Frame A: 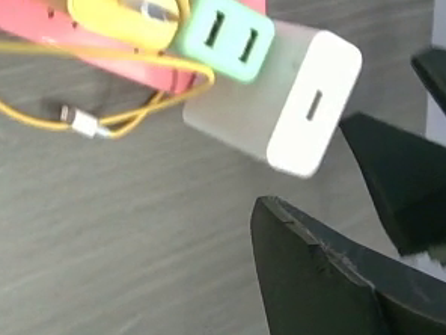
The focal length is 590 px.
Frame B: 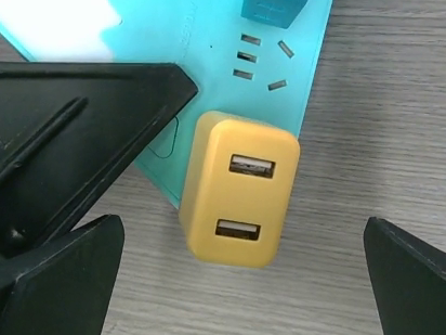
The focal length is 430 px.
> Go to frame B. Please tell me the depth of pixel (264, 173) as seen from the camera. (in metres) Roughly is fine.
approx. 0.11 metres
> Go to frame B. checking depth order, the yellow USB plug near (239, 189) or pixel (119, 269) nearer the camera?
the yellow USB plug near (239, 189)
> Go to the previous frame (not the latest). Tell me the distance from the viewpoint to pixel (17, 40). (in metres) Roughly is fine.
approx. 0.24 metres
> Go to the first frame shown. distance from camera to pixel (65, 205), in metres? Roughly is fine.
approx. 0.27 metres
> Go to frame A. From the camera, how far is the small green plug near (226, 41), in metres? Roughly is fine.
approx. 0.21 metres
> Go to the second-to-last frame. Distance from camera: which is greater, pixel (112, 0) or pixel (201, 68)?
pixel (201, 68)
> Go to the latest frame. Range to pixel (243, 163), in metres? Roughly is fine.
approx. 0.11 metres
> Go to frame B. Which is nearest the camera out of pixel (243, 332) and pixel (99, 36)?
pixel (99, 36)
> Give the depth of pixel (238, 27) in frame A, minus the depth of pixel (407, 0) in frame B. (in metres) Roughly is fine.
0.04 metres
